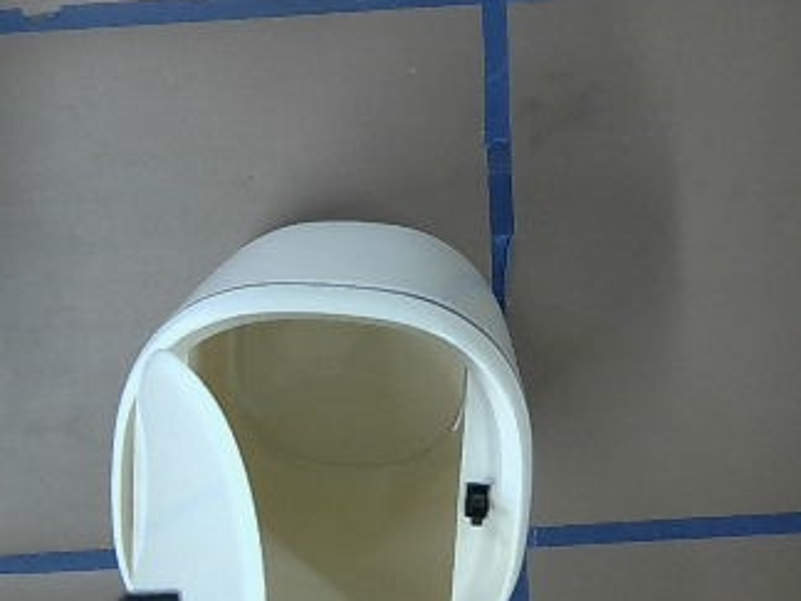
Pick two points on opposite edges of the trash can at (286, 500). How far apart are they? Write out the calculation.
True size ≈ 13.6 cm
Edge pixels: (117, 559), (525, 418)
Apparent size = √((525 − 117)² + (559 − 418)²) = 432 px
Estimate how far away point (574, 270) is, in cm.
47.7
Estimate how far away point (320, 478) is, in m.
0.48
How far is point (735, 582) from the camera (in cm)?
50.4
